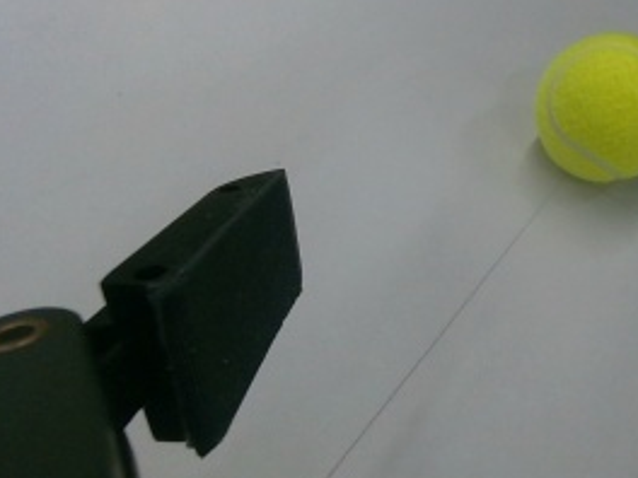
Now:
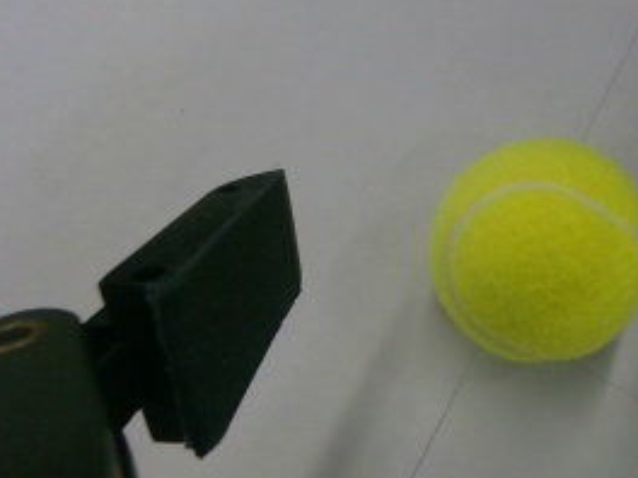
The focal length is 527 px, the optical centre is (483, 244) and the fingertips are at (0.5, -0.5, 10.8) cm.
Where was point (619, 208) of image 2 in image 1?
out of view
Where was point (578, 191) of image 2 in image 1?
[636, 48]
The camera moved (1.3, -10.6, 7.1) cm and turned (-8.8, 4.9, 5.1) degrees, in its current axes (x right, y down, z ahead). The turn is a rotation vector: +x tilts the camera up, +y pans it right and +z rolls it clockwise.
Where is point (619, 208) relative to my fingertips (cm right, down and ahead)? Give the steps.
In image 1: out of view, so can't triangulate
Depth ≈ 13.9 cm
Right of the camera = (x - centre x) * depth / focal length = (619 - 483) * 13.9 / 527 = 3.6 cm
Down from the camera = (y - centre y) * depth / focal length = (208 - 244) * 13.9 / 527 = -0.9 cm
Offset = (right, down, depth) - fingertips = (3.6, -0.9, 13.9) - (0.5, -0.5, 10.8) = (3.1, -0.4, 3.1) cm
Between the fingers? no
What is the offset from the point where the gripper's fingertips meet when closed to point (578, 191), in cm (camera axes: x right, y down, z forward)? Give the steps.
In image 1: (636, 48)
Lens distortion: small
Without the rotation = (636, 48) rotated by (8.8, -4.9, -5.1) degrees = (575, -57)
Shift in y = -57 - 191 = -248 px
Pixels from centre = -57 - 244 = -301 px
Depth = (focal length * move down - pixels from centre * move ahead) / shift = (527 * (-10.6) - (-301) * 7.1) / (-248) = (-5586.2 - (-2137.1)) / (-248) = -3449.1 / (-248) = 13.9 cm
Right of the camera = (x - centre x) * depth / focal length = (578 - 483) * 13.9 / 527 = 2.5 cm
Down from the camera = (y - centre y) * depth / focal length = (191 - 244) * 13.9 / 527 = -1.4 cm
Offset = (right, down, depth) - fingertips = (2.5, -1.4, 13.9) - (0.5, -0.5, 10.8) = (2.0, -0.9, 3.1) cm
Between the fingers? no
